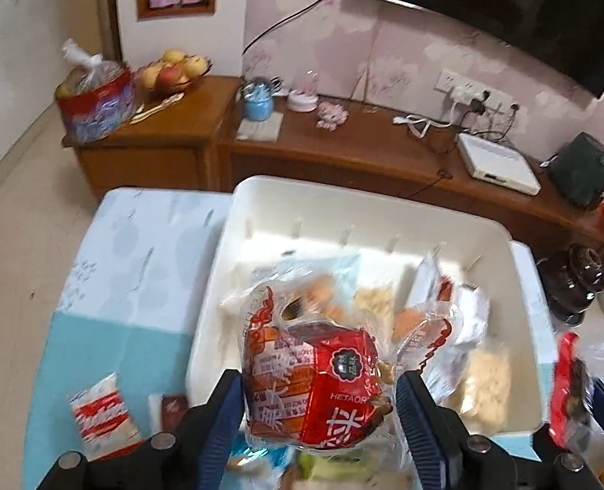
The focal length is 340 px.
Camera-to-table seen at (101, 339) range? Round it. Roughly 30cm.
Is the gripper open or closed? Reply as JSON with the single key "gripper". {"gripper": "open"}
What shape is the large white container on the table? It is rectangular with rounded corners.
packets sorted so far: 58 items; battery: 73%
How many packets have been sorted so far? So far, 58 items have been sorted.
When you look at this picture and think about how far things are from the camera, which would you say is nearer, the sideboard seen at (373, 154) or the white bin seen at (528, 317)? The white bin.
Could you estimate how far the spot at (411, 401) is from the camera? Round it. Roughly 9cm.
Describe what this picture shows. Two dark gripper fingers are on either side of a red snack packet over a white bin of packaged food, with a wooden cabinet and a pink patterned wall behind.
